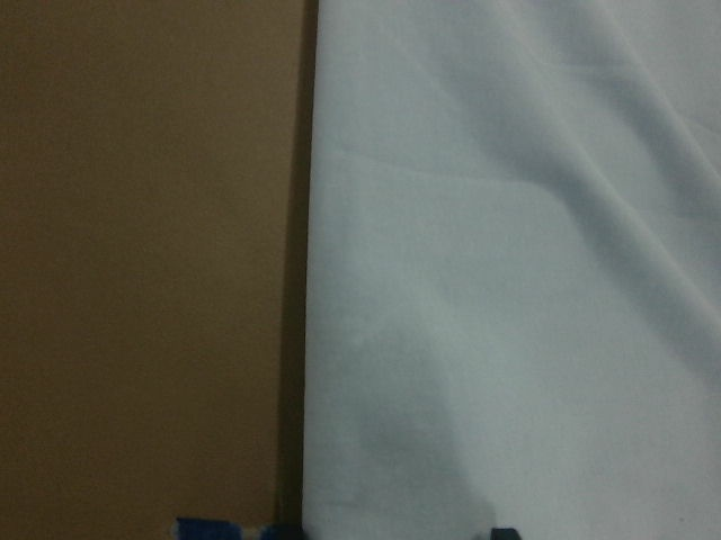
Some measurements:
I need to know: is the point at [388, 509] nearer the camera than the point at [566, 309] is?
Yes.

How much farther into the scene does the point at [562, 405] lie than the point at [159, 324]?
51 millimetres.

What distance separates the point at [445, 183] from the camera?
191 millimetres.

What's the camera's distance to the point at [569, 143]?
215 millimetres.

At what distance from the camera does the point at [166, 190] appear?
154 millimetres.

